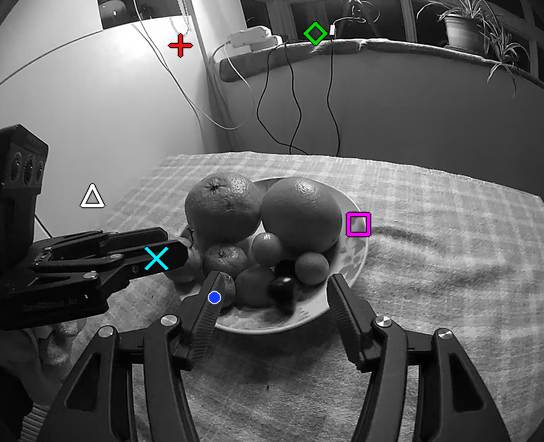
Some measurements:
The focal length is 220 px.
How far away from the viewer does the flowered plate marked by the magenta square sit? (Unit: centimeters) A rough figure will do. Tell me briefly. It's about 18 cm away.
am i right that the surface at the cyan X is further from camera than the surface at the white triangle no
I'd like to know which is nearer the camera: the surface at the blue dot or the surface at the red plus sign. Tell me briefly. The surface at the blue dot sits closer.
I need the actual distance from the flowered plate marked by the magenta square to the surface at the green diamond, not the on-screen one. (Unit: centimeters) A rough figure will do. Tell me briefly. Best guess: 135 cm.
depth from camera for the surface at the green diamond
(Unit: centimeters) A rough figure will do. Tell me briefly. 95 cm.
